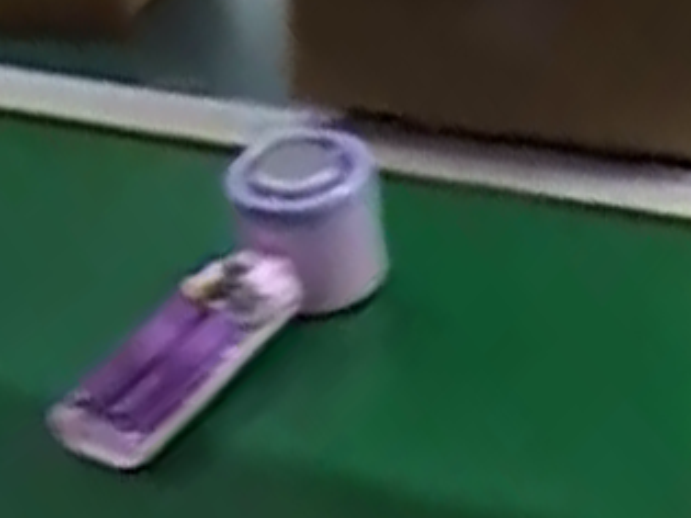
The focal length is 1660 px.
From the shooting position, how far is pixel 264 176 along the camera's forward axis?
66.6cm

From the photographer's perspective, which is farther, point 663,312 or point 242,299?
point 663,312

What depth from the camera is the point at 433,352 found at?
0.709 m

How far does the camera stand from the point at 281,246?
0.638 meters

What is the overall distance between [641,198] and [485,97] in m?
0.085

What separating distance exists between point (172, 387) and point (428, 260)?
0.168 meters

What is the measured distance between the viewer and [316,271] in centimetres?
64.7

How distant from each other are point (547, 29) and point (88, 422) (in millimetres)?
290

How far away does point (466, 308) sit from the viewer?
716mm

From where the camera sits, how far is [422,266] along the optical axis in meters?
0.715

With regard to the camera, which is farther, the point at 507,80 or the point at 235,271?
the point at 507,80

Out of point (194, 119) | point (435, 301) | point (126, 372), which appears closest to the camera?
point (126, 372)

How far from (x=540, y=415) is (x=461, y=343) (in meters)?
0.049

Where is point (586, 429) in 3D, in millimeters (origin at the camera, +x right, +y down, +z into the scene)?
(105, 74, 733)

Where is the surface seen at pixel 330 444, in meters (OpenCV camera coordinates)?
(-0.007, 0.085, 0.763)

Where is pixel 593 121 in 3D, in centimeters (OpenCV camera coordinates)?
(11.1, -6.2, 76.0)

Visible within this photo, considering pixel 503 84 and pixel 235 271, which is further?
pixel 503 84

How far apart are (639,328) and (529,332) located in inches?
1.96

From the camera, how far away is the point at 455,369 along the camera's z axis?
0.713 m

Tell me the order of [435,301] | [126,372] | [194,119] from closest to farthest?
[126,372] → [435,301] → [194,119]

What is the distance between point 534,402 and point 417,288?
0.072 meters

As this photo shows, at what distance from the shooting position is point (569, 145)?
765mm

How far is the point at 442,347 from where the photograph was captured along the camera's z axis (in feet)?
2.333
